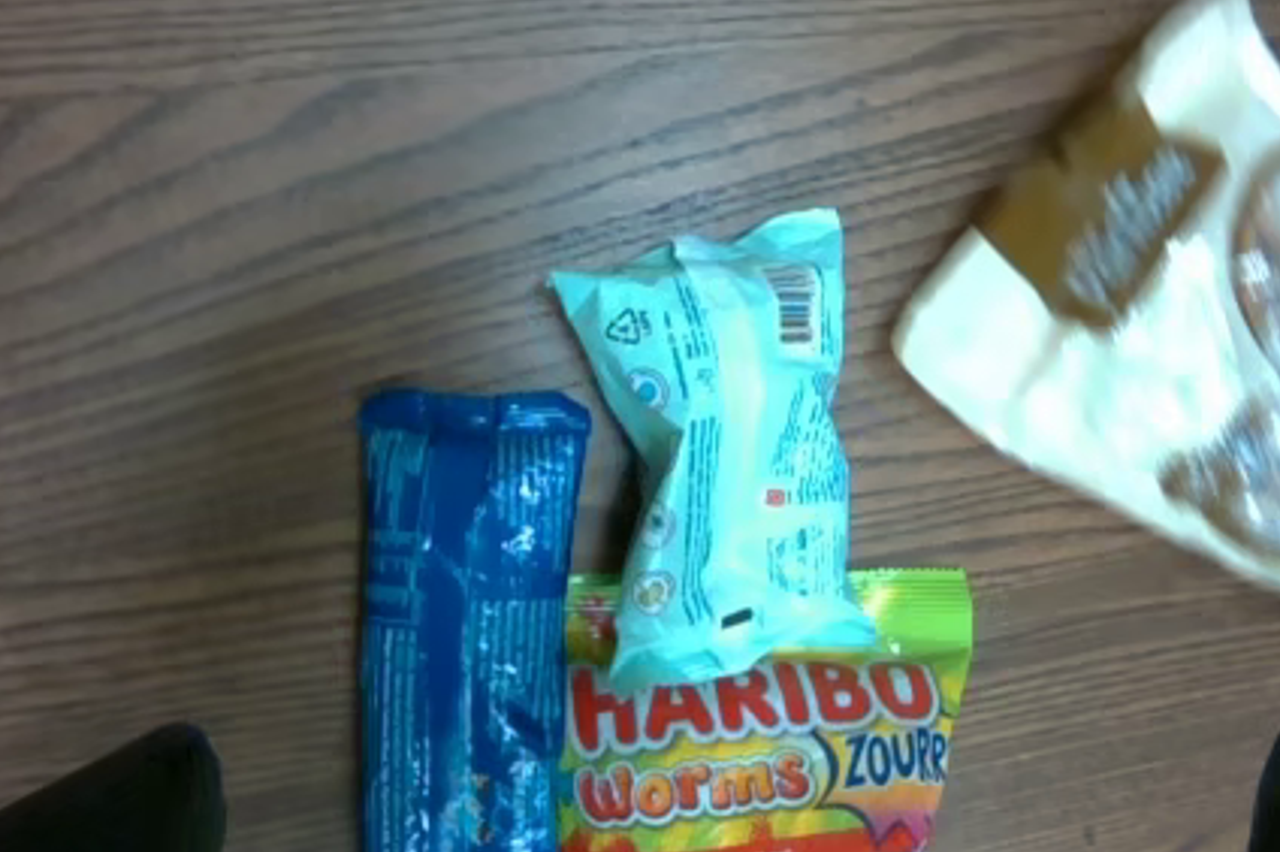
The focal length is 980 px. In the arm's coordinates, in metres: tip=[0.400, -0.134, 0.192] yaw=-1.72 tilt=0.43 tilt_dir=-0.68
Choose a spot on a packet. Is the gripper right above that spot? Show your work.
Packet: pixel (756, 781)
Going straight down, the gripper lands at: (568, 505)
Error right in the picture ≈ 0.048 m
Error up in the picture ≈ -0.073 m
Picture right, in the arm's axes = (cos(yaw), sin(yaw)) = (cos(-1.72), sin(-1.72)) = (-0.149, -0.989)
Picture up, in the arm's axes = (-sin(yaw), cos(yaw)) = (0.989, -0.149)
Move = error right × picture right + error up × picture up = 0.048 × (-0.149, -0.989) + (-0.073) × (0.989, -0.149) = (-0.079, -0.037) m
New position = tip + move = (0.400, -0.134) + (-0.079, -0.037) = (0.321, -0.171) m
Length of the move = √((-0.079)² + (-0.037)²) = 0.087 m
Lined up (within 0.02 m)? 0.087 ≥ 0.02, so no
